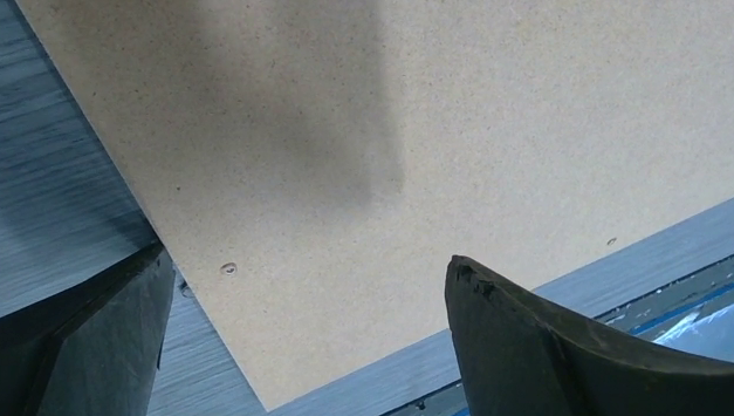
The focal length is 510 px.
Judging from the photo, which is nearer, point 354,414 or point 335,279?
point 335,279

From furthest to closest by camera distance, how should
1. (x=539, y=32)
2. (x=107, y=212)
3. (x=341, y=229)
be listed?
(x=341, y=229) > (x=539, y=32) > (x=107, y=212)

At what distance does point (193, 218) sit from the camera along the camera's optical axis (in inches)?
5.63

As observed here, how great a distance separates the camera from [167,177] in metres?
0.129

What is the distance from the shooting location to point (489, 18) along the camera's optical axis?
141 mm

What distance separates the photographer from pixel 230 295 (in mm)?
174

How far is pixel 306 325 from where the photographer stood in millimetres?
204

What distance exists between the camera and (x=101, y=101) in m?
0.107

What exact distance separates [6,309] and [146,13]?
97 millimetres

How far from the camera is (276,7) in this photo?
0.365 ft

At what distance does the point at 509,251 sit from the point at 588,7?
117 millimetres

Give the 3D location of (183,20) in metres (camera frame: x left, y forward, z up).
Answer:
(0.039, 0.103, 0.040)

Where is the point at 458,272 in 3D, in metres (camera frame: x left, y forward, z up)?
(-0.024, 0.138, -0.017)

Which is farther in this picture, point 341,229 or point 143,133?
point 341,229

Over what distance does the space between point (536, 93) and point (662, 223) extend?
0.540 feet

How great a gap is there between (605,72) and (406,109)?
78 millimetres

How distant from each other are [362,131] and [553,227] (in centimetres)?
13.1

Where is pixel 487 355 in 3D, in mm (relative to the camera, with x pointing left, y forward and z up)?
(-26, 115, -33)

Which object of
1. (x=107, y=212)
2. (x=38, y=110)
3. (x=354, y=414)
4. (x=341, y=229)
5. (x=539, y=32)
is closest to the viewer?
(x=38, y=110)

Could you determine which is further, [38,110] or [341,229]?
[341,229]

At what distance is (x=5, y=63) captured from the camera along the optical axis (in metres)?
0.093

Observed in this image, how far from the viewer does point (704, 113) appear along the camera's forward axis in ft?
0.735

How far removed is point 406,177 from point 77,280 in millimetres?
107
